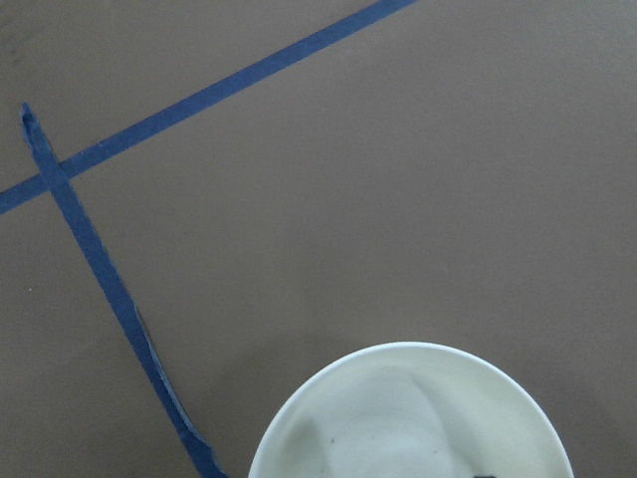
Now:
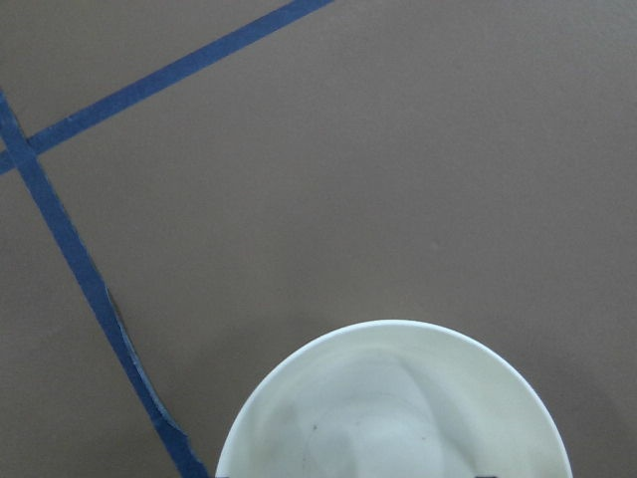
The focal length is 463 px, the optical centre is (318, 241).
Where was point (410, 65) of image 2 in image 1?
[422, 96]
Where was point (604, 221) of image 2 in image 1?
[604, 246]
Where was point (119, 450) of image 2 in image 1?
[147, 461]
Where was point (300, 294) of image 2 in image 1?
[318, 313]
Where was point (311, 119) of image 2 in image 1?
[328, 146]
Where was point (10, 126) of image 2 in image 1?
[43, 151]
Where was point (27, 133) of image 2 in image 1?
[60, 158]
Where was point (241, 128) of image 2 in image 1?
[263, 155]
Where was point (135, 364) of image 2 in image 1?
[162, 379]
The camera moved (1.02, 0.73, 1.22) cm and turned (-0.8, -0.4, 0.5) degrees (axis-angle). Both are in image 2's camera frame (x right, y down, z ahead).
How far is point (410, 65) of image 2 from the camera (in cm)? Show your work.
Match in image 1: (422, 96)
Lens distortion: small
Without the rotation = (422, 96) rotated by (0.8, 0.4, -0.5) degrees = (425, 88)
Parallax in y = 88 - 65 = 23 px
Pixels from centre = 88 - 241 = -153 px
Depth = (focal length * move down - pixels from centre * move ahead) / parallax = (463 * 0.73 - (-153) * 1.22) / 23 = (337.99 - (-186.66)) / 23 = 524.65 / 23 = 22.8 cm
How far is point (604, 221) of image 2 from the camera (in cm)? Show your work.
Match in image 1: (604, 246)
Lens distortion: small
Without the rotation = (604, 246) rotated by (0.8, 0.4, -0.5) degrees = (608, 237)
Parallax in y = 237 - 221 = 16 px
Pixels from centre = 237 - 241 = -4 px
Depth = (focal length * move down - pixels from centre * move ahead) / parallax = (463 * 0.73 - (-4) * 1.22) / 16 = (337.99 - (-4.88)) / 16 = 342.87 / 16 = 21.4 cm
